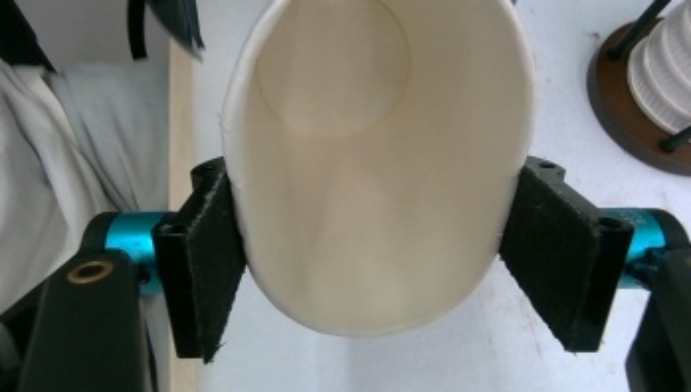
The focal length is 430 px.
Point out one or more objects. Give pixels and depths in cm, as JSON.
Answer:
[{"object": "cup", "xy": [365, 139], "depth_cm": 16.0}]

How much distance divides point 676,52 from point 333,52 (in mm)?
193

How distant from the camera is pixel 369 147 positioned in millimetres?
157

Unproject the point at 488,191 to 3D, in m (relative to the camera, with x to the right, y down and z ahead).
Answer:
(0.034, -0.001, 0.105)

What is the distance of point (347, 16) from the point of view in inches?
5.44

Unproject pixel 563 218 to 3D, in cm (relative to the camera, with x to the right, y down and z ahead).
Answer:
(4.1, 0.4, 8.1)

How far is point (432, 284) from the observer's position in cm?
11.2

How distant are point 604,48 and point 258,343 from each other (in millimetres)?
266

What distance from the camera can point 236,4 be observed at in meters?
0.278

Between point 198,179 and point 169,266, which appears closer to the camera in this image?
point 169,266

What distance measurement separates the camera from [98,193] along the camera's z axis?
1.007 ft

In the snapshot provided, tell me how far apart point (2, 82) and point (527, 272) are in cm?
37.6

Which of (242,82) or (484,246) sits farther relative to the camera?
(484,246)

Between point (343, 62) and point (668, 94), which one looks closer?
point (343, 62)

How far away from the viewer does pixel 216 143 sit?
0.241 m

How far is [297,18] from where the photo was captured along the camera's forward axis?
0.447 ft

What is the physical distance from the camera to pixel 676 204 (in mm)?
243

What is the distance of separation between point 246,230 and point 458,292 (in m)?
0.055
